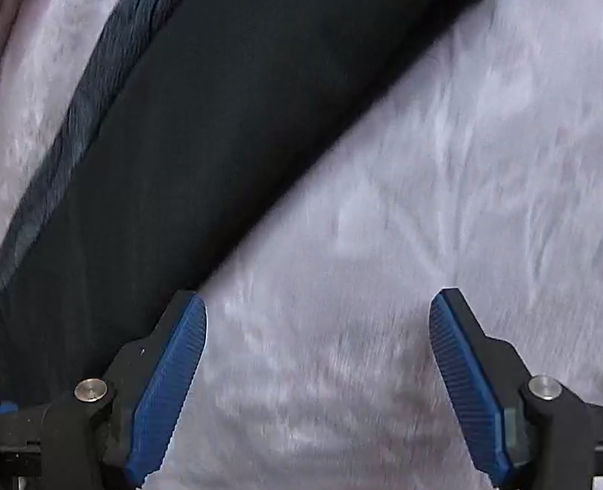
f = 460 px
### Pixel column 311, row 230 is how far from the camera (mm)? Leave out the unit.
148

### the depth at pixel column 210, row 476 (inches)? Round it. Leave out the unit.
9

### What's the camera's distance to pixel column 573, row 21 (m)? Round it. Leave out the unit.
0.09

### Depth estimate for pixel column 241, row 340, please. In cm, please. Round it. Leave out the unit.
18

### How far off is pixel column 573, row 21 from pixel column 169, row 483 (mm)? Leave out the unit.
310

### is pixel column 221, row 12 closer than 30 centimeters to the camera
yes

